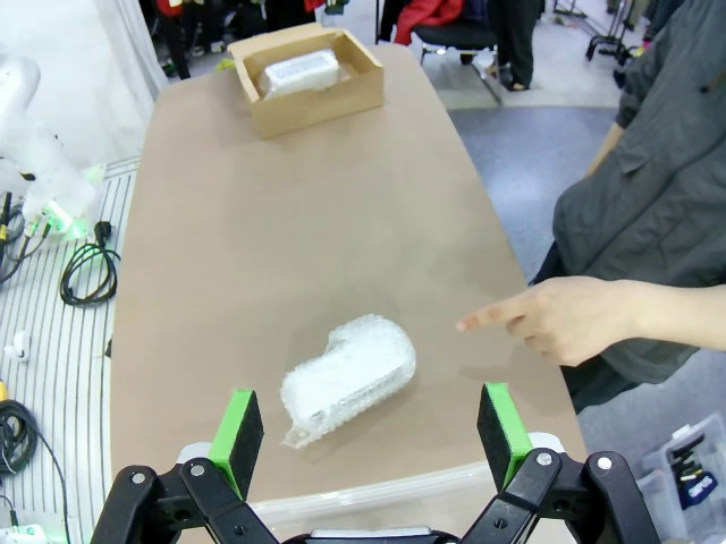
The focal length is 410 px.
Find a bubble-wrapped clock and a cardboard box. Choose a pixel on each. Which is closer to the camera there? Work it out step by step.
Bubble-wrapped clock: pixel (343, 380), depth ~ 40.8 cm
Cardboard box: pixel (307, 108), depth ~ 68.9 cm
Compare the depths: 40.8 < 68.9
Closer to the camera: bubble-wrapped clock
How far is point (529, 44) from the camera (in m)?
2.071
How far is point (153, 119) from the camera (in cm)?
76.5
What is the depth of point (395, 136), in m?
0.702
